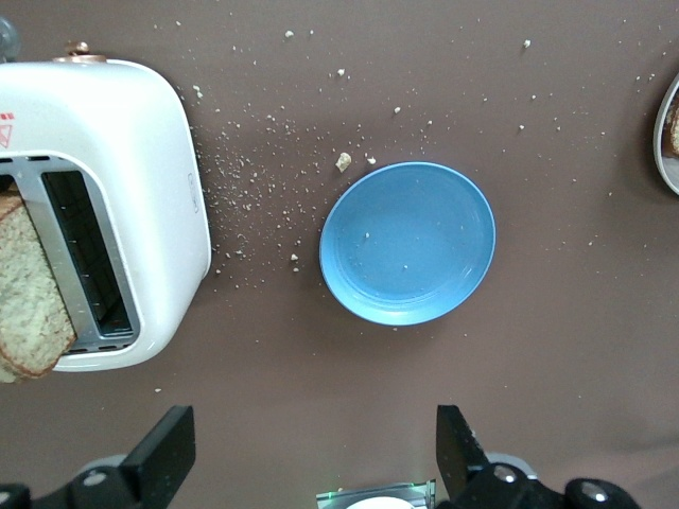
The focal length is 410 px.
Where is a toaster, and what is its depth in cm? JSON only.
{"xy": [98, 156], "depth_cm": 25.3}
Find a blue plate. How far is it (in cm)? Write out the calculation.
Pixel: (408, 235)
Opposite edges: (320, 243), (493, 243)
Size in pixels = 493 - 320 = 173 px
Physical size ≈ 19.4 cm
Distance from the camera = focal length · physical size / size in pixels = 410 · 19.4 / 173 = 46.0 cm
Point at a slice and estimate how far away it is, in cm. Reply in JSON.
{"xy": [36, 329], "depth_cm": 26.8}
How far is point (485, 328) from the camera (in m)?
0.54
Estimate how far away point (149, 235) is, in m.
0.29
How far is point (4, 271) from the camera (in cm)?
24.4
